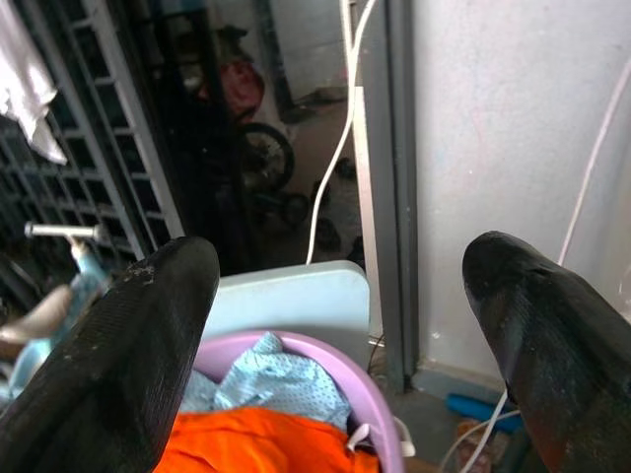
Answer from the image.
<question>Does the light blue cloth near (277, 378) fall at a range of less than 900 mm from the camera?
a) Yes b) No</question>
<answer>a</answer>
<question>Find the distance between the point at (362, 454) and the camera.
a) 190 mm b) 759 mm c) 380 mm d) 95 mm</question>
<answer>c</answer>
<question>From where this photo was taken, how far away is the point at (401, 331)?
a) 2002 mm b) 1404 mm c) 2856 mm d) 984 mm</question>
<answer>d</answer>
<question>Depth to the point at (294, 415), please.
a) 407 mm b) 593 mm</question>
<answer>a</answer>
